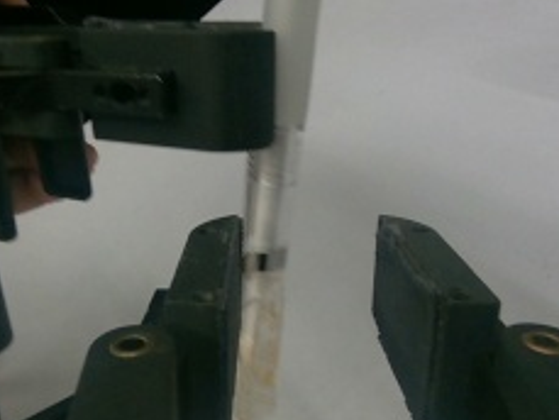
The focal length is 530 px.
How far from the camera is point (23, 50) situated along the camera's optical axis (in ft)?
0.339

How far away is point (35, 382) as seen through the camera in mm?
281

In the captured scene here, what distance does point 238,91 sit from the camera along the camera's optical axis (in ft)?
0.323

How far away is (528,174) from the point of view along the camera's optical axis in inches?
8.34

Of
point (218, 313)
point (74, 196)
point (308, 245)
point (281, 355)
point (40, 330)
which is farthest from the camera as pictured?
point (40, 330)

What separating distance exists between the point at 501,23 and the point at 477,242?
13.5 cm

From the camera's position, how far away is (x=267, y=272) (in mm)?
120

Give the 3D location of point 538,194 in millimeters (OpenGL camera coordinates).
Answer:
(98, 6, -204)

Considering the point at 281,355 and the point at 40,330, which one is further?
the point at 40,330

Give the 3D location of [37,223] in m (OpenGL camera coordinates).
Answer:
(-0.182, -0.010, -0.392)

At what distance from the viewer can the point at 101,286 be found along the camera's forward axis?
0.305 metres

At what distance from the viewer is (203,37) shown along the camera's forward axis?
94 millimetres

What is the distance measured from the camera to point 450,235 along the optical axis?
21.1 centimetres

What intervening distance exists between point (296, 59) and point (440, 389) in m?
0.066

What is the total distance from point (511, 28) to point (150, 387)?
0.271m

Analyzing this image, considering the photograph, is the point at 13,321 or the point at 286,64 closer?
the point at 286,64

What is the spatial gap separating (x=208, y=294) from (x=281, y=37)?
0.054 m

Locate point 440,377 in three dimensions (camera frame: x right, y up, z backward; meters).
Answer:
(0.022, -0.023, -0.073)

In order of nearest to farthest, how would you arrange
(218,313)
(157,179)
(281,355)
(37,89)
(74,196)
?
(218,313) → (37,89) → (74,196) → (281,355) → (157,179)

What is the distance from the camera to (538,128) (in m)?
0.223

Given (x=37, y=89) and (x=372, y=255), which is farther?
(x=372, y=255)

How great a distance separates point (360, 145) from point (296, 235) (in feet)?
0.190
